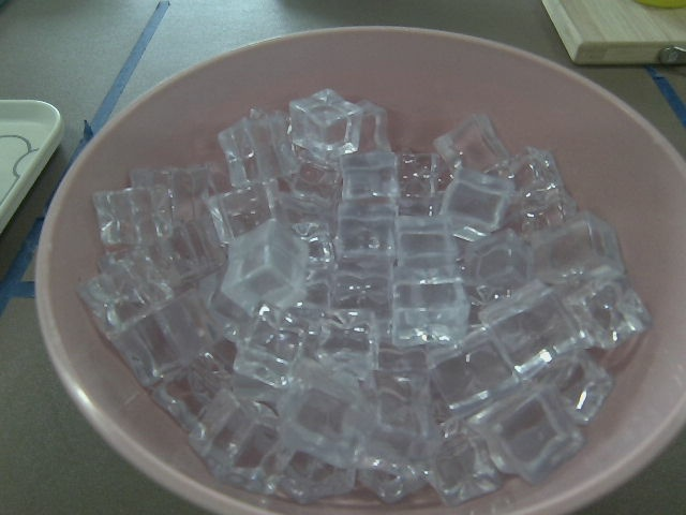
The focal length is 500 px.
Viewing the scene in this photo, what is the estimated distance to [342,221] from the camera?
7.67 inches

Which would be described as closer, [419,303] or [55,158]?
[419,303]

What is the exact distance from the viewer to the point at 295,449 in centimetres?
14.9

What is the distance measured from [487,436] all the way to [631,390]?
0.044 metres

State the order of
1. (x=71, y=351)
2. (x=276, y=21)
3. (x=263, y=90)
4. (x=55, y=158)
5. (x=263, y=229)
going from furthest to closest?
(x=276, y=21) → (x=55, y=158) → (x=263, y=90) → (x=263, y=229) → (x=71, y=351)

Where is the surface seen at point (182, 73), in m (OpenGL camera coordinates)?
(-0.065, 0.075, -0.200)

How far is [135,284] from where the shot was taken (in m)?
0.159

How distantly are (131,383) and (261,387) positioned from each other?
1.52 inches

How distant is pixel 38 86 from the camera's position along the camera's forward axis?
14.76 inches

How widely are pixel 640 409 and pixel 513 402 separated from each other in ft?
0.112

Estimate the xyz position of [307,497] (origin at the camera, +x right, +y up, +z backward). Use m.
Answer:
(-0.011, -0.069, -0.146)

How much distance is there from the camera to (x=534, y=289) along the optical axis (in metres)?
0.164

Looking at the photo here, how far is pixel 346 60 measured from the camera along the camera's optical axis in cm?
22.3

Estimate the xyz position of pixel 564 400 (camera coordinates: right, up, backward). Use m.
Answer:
(0.068, -0.043, -0.152)

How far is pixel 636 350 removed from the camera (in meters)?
0.156

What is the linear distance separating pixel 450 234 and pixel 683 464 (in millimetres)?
132

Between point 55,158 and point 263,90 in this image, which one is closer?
point 263,90

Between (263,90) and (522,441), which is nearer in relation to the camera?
(522,441)

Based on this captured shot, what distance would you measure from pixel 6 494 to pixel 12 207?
161mm

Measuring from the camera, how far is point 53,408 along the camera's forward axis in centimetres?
21.6

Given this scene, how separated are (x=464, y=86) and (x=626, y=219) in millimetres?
90

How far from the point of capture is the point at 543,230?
0.635 ft

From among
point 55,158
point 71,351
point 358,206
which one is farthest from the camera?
point 55,158
